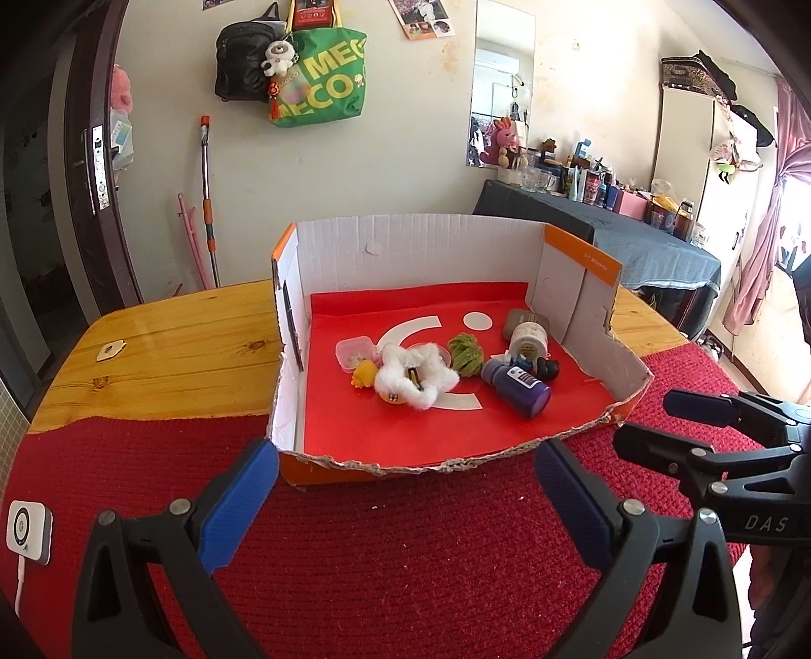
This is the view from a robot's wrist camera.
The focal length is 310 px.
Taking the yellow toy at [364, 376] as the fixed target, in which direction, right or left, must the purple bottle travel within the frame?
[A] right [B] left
[B] left

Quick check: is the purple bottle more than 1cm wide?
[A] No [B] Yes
[B] Yes

